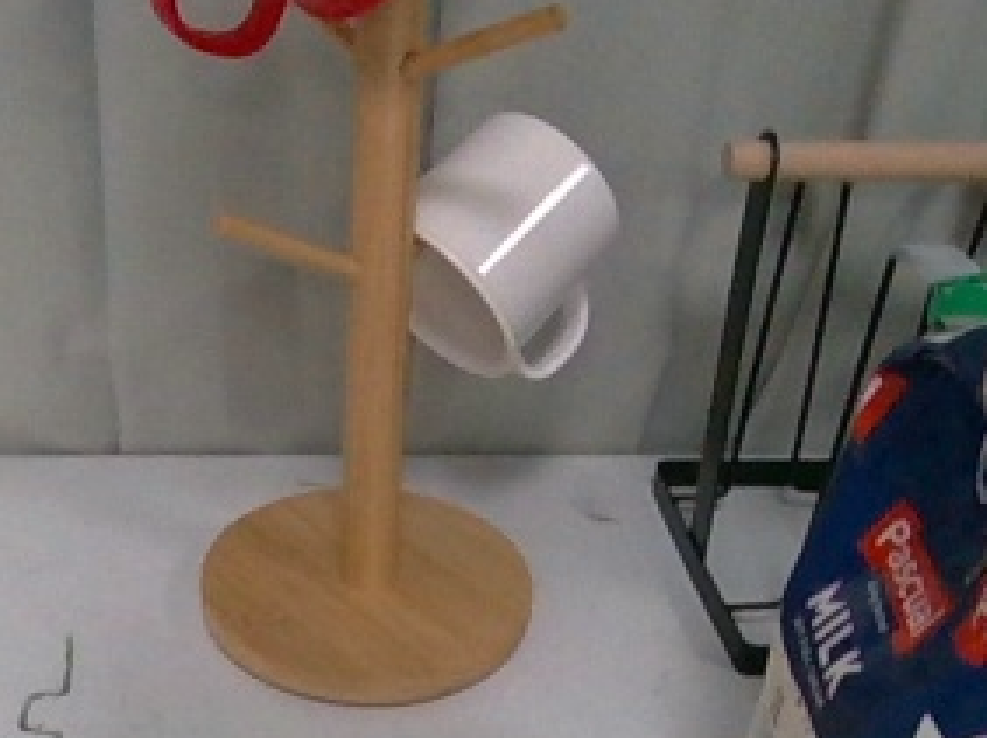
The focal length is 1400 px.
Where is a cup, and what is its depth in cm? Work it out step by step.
Position in the image: (512, 215)
Edges: (469, 372), (543, 124)
Apparent span = √((543 − 469)² + (372 − 124)²) = 259 px
Actual span ≈ 9.1 cm
Depth = focal length × actual span ÷ apparent span = 1400 × 9.1 ÷ 259 = 49.2 cm
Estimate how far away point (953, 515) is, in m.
0.287
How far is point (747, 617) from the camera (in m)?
0.531
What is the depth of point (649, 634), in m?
0.525
